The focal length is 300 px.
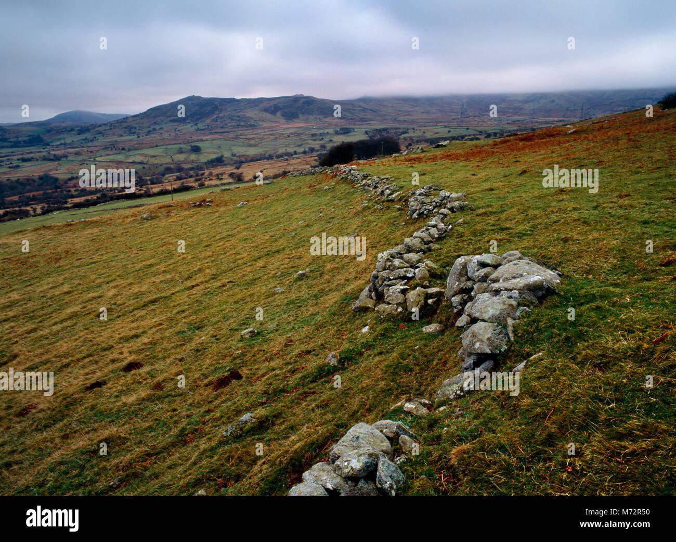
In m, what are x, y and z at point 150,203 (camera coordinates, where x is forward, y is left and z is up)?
(57.19, 35.38, 12.67)

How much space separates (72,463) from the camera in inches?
346

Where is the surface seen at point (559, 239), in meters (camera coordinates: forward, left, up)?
(10.95, -7.99, 1.15)

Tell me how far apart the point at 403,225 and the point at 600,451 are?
1591cm

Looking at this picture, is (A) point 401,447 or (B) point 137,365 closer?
(A) point 401,447

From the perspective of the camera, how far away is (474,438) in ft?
16.2

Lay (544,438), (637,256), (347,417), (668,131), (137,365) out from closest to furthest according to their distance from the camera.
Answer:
(544,438) < (347,417) < (637,256) < (137,365) < (668,131)

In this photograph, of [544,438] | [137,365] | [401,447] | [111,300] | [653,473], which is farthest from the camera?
[111,300]

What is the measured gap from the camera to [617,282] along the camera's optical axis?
24.8ft

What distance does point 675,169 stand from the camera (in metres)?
16.0

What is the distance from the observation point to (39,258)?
3275 centimetres

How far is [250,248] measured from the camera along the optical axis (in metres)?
25.1

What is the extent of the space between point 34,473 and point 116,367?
472 centimetres

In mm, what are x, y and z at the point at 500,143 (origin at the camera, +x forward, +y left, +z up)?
(43000, -22995, 18065)

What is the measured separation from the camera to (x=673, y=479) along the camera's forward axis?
3.33m

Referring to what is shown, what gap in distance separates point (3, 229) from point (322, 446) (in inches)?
2808

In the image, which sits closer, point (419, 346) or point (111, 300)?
point (419, 346)

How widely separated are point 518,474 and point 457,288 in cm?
564

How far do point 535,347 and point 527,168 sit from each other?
2324 centimetres

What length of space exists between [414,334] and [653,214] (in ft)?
34.6

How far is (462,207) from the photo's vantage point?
17094mm

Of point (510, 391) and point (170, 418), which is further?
point (170, 418)

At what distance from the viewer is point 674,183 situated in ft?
46.4
